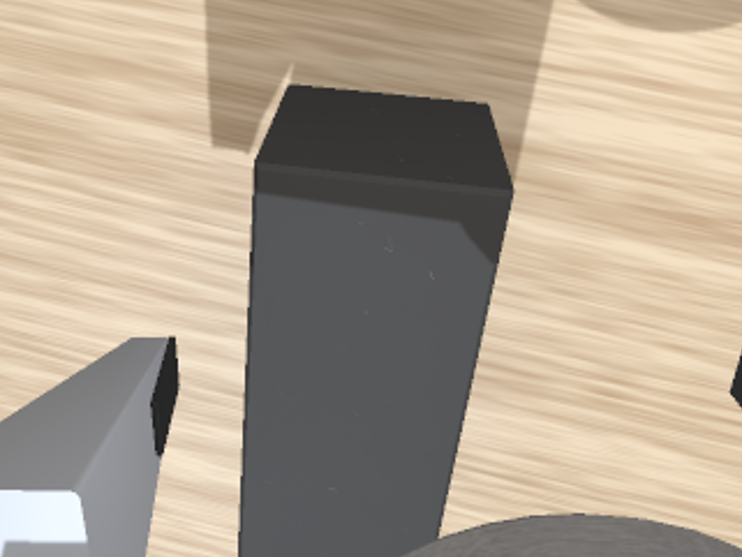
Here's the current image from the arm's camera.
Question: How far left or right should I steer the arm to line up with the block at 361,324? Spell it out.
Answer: Left: two centimetres

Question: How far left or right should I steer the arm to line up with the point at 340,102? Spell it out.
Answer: Left: two centimetres

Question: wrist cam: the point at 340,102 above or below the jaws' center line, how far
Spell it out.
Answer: Up: four centimetres

